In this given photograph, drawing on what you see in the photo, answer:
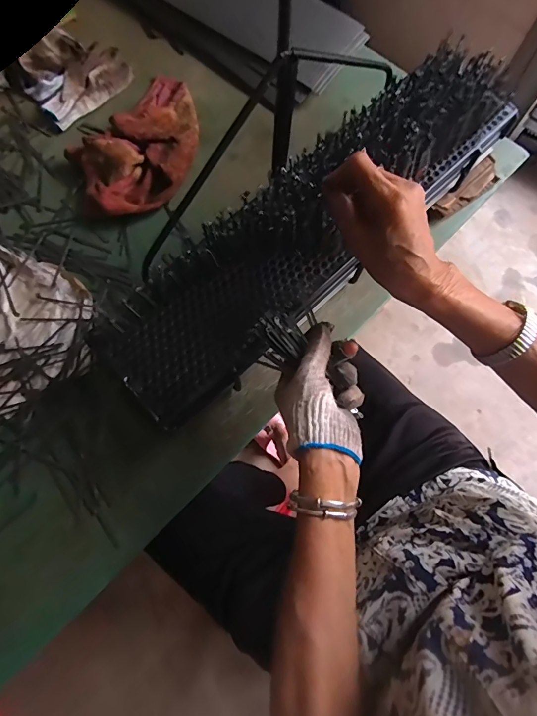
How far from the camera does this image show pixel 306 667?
28.2cm

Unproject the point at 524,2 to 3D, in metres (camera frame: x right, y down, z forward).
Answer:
(0.701, -0.973, 1.047)

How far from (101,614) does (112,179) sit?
929 mm

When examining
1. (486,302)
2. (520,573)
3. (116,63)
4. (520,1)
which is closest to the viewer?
(520,573)

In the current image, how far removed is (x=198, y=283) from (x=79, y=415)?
22.5 centimetres

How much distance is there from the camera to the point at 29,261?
53.0 cm

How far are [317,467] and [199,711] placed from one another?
933 millimetres

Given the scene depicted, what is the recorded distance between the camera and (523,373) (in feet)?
1.17

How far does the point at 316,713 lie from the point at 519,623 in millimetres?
151

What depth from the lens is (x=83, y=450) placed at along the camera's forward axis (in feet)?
1.53

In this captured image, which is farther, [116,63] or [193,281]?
[116,63]

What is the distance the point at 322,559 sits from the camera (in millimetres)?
299

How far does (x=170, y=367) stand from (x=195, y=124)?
0.43 meters

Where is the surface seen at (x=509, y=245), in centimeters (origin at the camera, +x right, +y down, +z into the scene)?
(76.9, -35.9, 122.5)

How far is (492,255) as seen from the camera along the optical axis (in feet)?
4.02

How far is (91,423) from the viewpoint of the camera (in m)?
0.48

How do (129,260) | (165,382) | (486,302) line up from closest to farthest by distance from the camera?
(486,302), (165,382), (129,260)

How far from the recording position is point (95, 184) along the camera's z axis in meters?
0.56

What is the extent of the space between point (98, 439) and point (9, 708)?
0.80 m

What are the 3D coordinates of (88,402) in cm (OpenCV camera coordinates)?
(-22.6, 5.6, 48.3)

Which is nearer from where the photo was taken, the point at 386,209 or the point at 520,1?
the point at 386,209

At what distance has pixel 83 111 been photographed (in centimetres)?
61.4

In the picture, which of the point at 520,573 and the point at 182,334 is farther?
the point at 182,334
